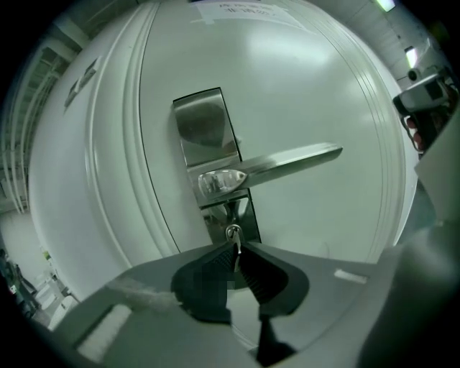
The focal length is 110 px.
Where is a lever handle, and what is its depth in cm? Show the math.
Location: (257, 170)
Endpoints: (266, 155), (274, 178)
Apparent span = √((274 - 266)² + (178 - 155)²) = 24 px
Physical span ≈ 3.3 cm
Depth = focal length × physical span / apparent span = 110 × 3.3 / 24 = 15.1 cm
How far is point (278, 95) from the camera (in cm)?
12.7
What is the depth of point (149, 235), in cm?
12.8
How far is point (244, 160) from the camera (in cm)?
13.8
